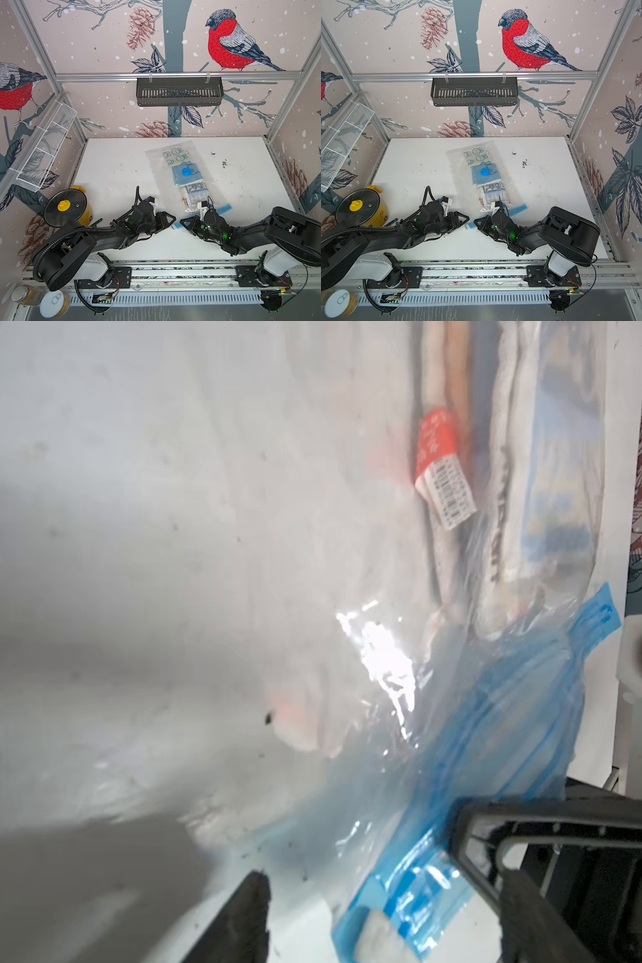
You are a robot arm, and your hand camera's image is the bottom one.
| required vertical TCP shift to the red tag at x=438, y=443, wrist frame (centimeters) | up: 8.1 |
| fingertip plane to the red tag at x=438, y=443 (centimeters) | 9.4 |
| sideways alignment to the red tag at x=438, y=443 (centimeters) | right: 1.9 |
